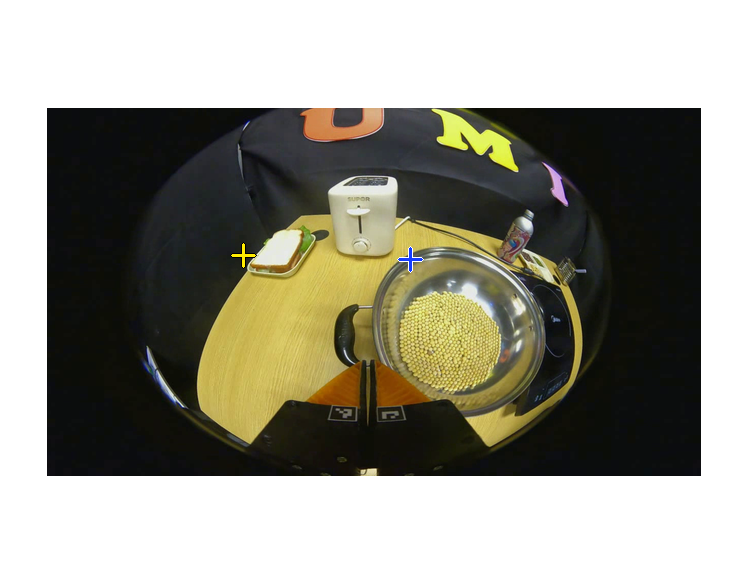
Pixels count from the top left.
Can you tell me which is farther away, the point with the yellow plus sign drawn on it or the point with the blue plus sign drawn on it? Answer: The point with the yellow plus sign drawn on it.
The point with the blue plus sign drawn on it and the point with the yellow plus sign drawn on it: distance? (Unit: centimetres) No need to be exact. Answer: About 67 cm.
